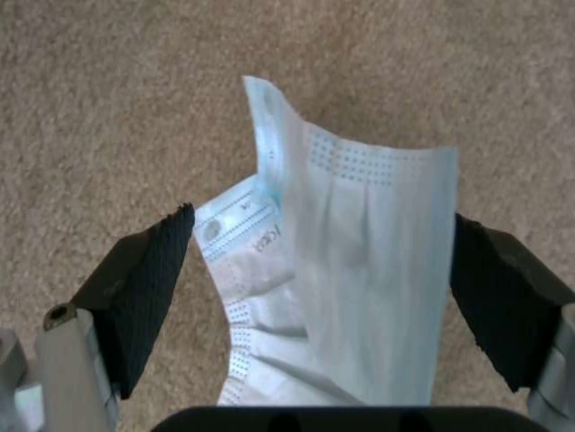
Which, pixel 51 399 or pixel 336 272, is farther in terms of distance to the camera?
pixel 336 272

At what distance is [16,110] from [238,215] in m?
0.12

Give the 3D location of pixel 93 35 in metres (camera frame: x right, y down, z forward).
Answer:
(-0.098, -0.068, 0.145)

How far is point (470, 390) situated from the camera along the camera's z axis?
0.13 m

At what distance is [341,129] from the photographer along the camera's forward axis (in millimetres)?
136

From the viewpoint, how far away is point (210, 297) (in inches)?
5.39

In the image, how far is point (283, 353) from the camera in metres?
0.13

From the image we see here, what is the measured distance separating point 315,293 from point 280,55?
85 millimetres

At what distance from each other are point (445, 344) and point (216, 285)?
0.345 ft

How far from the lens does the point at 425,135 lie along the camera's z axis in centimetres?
13.3

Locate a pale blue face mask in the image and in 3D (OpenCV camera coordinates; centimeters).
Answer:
(353,264), at (2.8, 1.5, 12.6)

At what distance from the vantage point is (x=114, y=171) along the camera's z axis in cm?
14.2

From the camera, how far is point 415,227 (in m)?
0.12

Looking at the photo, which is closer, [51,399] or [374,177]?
[51,399]

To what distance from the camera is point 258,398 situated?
130mm

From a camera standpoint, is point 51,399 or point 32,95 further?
point 32,95

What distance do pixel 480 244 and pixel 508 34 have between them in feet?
0.28

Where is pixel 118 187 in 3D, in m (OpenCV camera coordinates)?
(-0.083, -0.011, 0.142)
